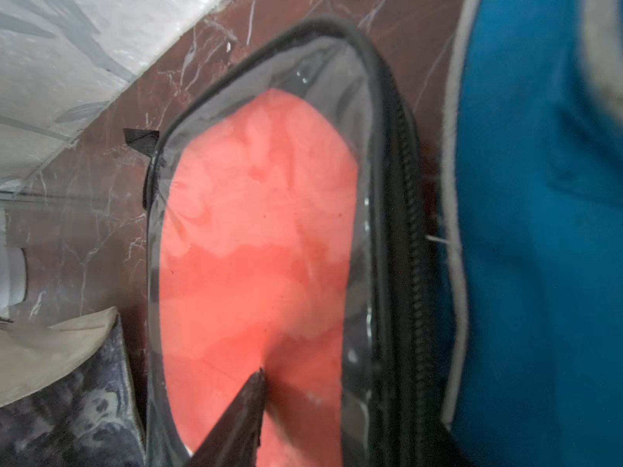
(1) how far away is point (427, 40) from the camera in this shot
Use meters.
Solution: 0.095 m
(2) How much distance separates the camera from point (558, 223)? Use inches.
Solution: 2.8 in
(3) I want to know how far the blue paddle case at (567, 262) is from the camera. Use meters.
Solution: 0.070 m
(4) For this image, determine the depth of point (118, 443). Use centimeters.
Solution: 21.9 cm
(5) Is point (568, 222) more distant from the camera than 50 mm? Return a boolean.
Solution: true
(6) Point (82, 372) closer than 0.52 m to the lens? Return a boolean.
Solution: true
